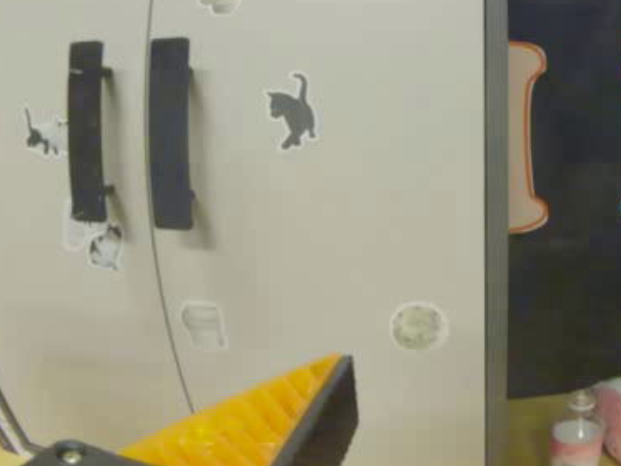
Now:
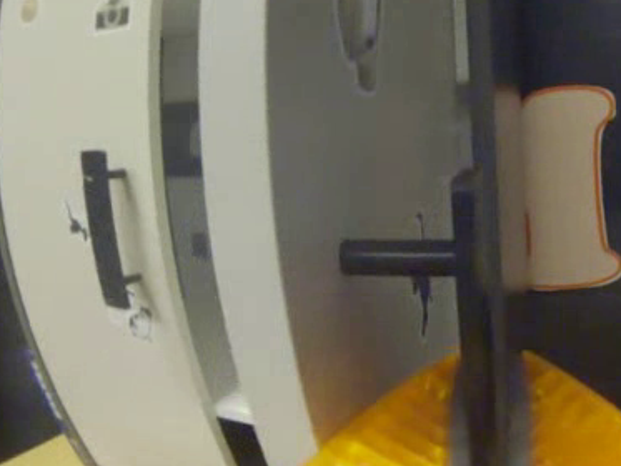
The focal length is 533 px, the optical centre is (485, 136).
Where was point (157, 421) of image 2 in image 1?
[112, 371]
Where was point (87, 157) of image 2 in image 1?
[78, 49]
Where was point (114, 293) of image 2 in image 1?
[86, 205]
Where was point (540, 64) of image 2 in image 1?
hidden
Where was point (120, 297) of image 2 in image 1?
[94, 209]
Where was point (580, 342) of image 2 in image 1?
hidden
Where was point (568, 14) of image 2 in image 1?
out of view
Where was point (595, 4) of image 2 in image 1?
out of view
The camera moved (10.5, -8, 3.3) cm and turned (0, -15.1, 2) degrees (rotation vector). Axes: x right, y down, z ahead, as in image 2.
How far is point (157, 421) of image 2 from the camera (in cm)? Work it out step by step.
In image 1: (112, 371)
Lens distortion: too large to triangulate
Depth by eye ≈ 38.6 cm
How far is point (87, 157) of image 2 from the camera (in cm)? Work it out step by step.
In image 1: (78, 49)
Lens distortion: too large to triangulate
Depth by eye ≈ 33.3 cm
